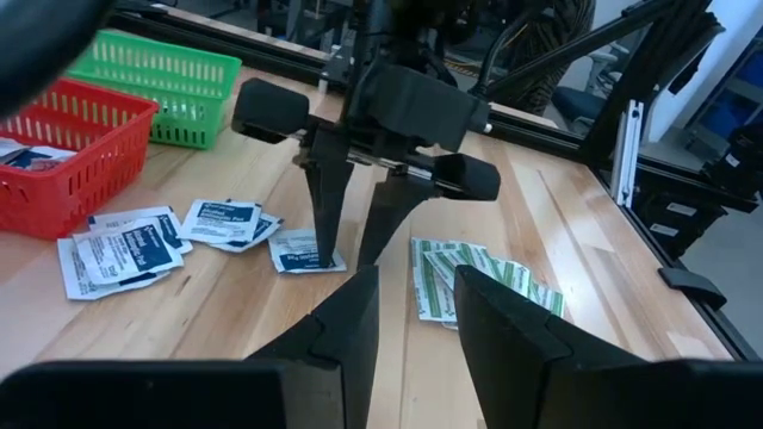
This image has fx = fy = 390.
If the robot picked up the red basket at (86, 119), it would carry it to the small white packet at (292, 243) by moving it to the right in the frame.
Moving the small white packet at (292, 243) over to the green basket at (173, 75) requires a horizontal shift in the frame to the left.
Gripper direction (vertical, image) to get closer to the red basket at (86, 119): up.
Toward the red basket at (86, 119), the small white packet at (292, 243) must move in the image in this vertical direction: up.
